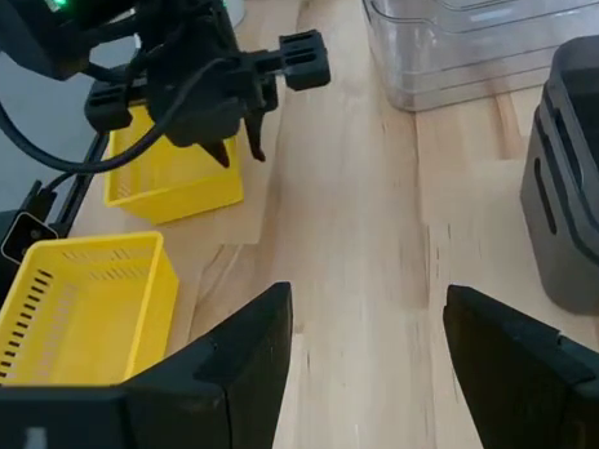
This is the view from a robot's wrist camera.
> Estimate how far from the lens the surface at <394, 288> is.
310 millimeters
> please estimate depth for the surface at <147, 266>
344 millimeters
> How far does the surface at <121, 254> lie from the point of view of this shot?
336 millimeters
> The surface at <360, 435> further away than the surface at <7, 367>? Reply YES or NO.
NO
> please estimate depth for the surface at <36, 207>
399 millimeters
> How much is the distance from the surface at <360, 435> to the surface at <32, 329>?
256 millimeters
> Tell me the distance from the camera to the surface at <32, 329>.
332 millimeters
